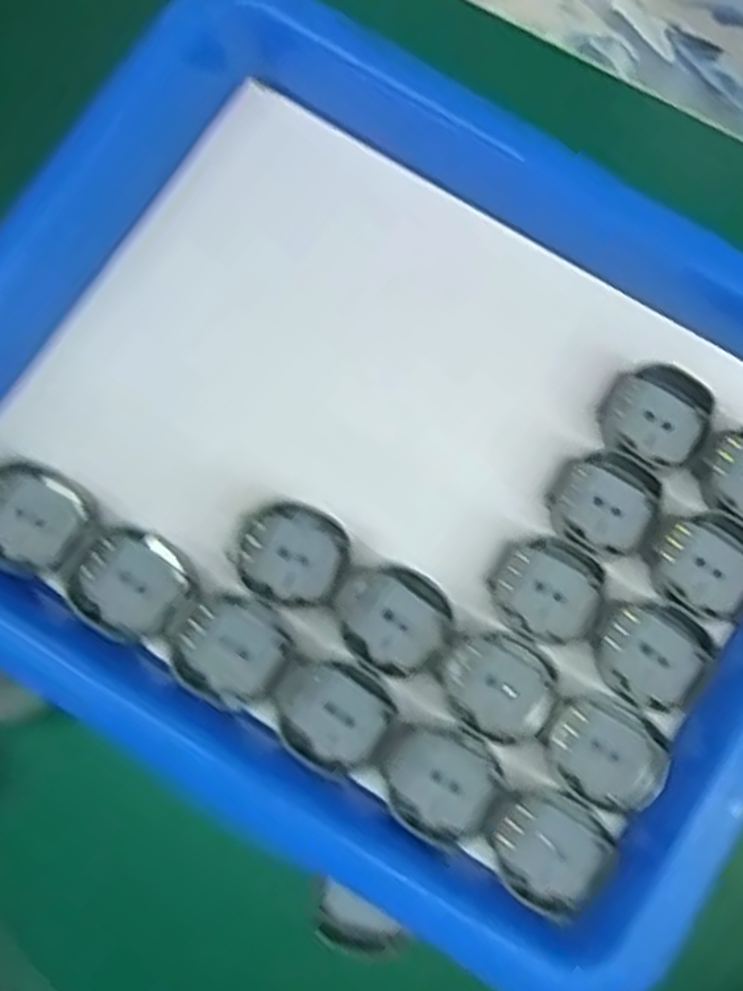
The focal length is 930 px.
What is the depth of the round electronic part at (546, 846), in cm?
21.7
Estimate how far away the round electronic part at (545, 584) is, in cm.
22.8
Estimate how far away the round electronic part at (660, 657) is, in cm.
22.7
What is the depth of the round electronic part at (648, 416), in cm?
23.8
